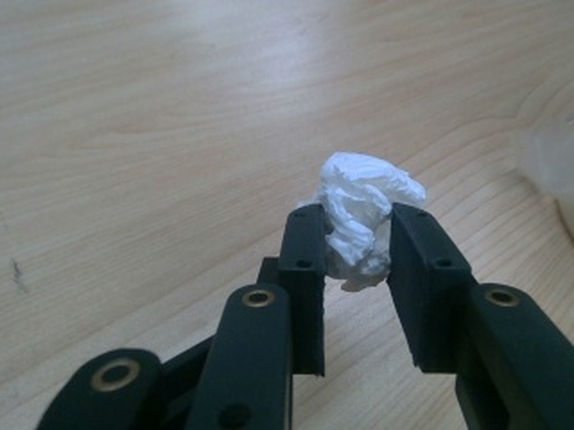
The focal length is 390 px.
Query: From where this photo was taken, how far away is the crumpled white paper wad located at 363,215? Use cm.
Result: Its depth is about 9.8 cm.
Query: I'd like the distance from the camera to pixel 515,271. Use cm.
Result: Depth: 18.1 cm.
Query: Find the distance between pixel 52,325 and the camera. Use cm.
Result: Estimated at 16.0 cm.
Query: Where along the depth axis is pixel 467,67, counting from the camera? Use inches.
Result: Close to 10.9 in.
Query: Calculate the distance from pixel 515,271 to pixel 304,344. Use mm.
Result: Looks like 149 mm.
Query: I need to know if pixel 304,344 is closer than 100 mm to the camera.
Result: yes
